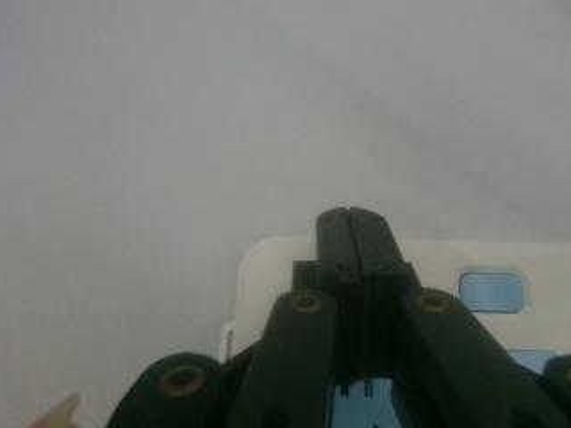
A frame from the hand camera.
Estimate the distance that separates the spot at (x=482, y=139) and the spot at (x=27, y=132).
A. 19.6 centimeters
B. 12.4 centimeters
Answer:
A
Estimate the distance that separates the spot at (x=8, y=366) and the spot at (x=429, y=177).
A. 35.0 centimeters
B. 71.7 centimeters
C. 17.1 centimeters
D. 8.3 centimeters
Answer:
C
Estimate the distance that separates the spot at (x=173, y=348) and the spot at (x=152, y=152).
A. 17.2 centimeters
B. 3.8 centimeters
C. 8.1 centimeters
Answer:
C
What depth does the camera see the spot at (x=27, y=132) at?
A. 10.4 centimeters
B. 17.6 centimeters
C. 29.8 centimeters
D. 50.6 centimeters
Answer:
B
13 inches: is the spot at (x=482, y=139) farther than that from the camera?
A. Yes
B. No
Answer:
B
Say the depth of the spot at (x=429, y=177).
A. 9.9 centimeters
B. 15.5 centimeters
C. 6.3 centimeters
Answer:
B
